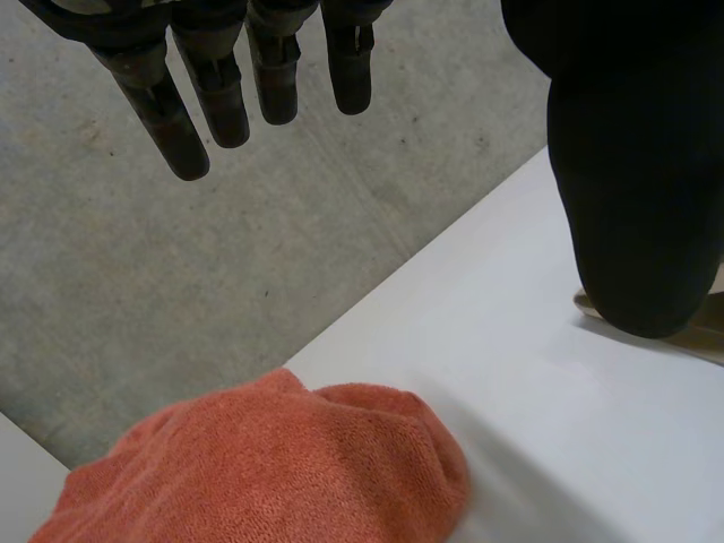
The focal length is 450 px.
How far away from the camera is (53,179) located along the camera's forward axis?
1.850 ft

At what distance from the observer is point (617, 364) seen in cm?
27.6

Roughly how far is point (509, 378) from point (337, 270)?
1.295ft

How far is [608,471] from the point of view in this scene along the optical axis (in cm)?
22.5

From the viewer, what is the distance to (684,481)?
0.20 m

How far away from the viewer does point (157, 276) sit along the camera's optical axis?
0.61 m

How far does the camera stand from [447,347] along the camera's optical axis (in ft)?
1.37

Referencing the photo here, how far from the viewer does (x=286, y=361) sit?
0.68m

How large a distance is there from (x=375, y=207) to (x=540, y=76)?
364 millimetres

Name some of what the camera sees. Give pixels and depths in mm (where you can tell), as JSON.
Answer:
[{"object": "counter", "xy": [532, 395], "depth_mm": 300}, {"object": "towel", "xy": [260, 464]}, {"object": "grey wall", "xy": [171, 284], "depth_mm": 620}]

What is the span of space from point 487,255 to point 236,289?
0.35 m

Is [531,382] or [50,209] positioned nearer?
[531,382]

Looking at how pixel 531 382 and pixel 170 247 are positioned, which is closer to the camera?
pixel 531 382

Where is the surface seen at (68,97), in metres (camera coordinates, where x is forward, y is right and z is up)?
(0.557, -0.373, 0.225)

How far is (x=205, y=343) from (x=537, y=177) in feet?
1.77

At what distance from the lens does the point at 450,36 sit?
0.69 meters

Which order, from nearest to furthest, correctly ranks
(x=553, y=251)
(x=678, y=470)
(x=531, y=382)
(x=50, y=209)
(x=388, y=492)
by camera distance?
(x=678, y=470), (x=388, y=492), (x=531, y=382), (x=553, y=251), (x=50, y=209)

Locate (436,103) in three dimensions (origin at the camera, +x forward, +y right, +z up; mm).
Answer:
(692, 114, 269)
